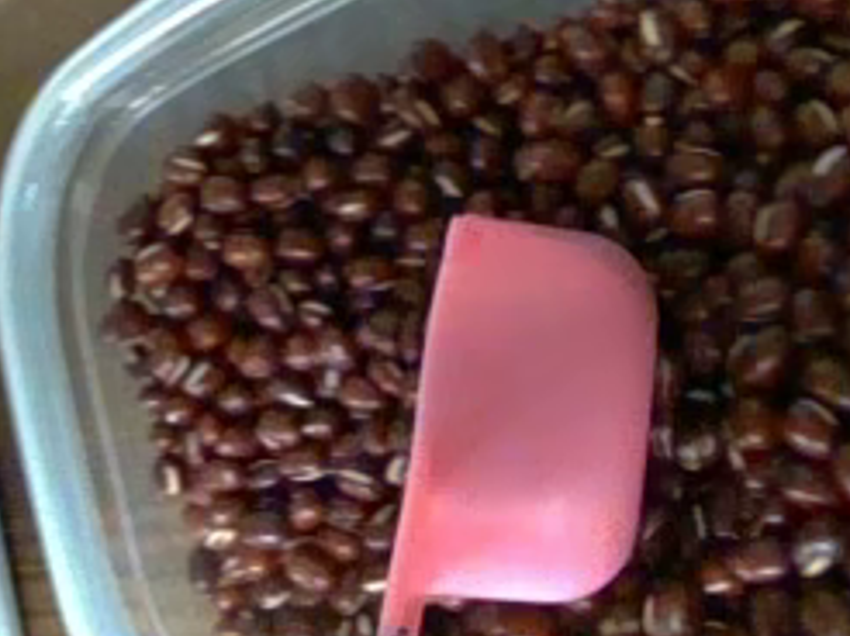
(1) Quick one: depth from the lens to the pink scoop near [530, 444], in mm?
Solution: Looks like 110 mm.
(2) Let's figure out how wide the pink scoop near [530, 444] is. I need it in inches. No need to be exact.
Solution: I'd estimate 1 in.
